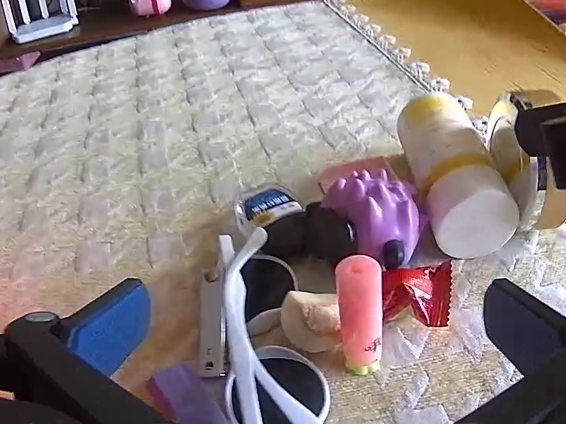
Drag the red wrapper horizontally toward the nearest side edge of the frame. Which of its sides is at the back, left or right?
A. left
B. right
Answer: A
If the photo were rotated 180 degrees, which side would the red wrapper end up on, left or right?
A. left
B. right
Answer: A
